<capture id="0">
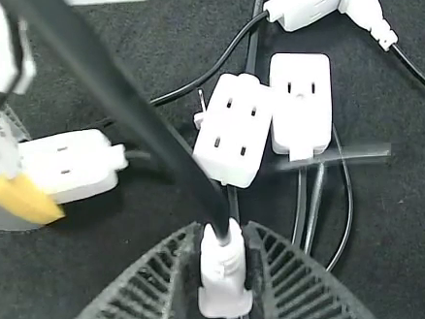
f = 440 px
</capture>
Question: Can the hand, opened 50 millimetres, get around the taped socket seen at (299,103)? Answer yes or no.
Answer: Yes.

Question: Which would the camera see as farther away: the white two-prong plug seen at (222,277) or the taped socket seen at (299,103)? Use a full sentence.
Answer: Checking the white two-prong plug seen at (222,277) against the taped socket seen at (299,103), the farther from the camera turns out to be the taped socket.

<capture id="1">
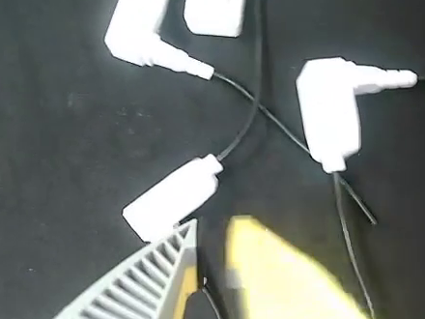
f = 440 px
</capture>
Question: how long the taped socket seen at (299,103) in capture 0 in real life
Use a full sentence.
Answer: End to end, the taped socket seen at (299,103) in capture 0 spans about 54 millimetres.

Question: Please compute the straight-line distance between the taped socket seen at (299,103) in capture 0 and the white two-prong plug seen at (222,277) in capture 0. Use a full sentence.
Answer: In the real scene, the taped socket seen at (299,103) in capture 0 and the white two-prong plug seen at (222,277) in capture 0 are separated by 116 millimetres, point to point.

